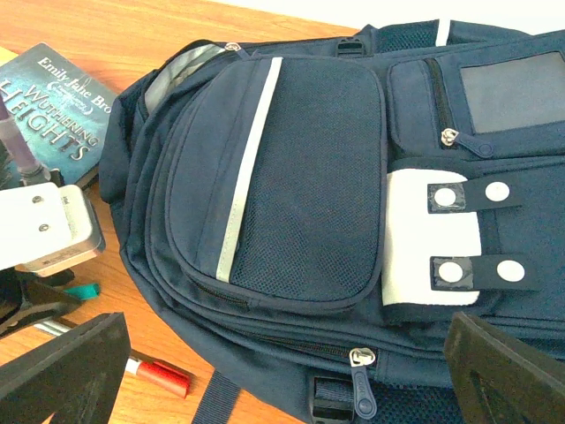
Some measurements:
> Measure point <173, 399> to point <209, 173>, straight line. I need it in mm. A rough figure will do. Don't use digits.
one hundred seventy millimetres
> How much farther off is point <16, 107> than point <209, 173>? I need it in mm. A rough figure will do. Don't use digits.
seventy-two millimetres
> What distance separates point <305, 163> from the camera? I need it in mm. A rough figure will do. Don't use digits.
two hundred sixty-six millimetres
> Would point <463, 213> be farther from the viewpoint than point <545, 322>? Answer yes or no.
yes
> At what distance from the camera does point <166, 294> appear? I need it in mm. A rough figure will do. Don't use digits.
two hundred fifty millimetres
> Judging from the image, how far is point <16, 107> from point <545, 322>? I need it in mm. A rough figure will do. Don't use digits.
four hundred sixty-eight millimetres
> What depth does the camera see point <173, 399> at? I need it in mm. A rough figure will do. Don't use digits.
two hundred fifty-three millimetres
